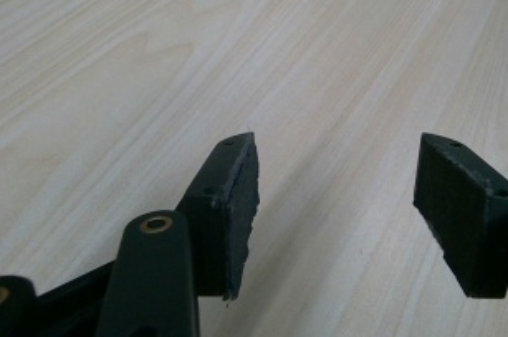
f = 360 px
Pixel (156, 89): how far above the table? about 0.0 centimetres
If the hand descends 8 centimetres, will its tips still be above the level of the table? no
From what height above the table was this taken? about 15.6 centimetres
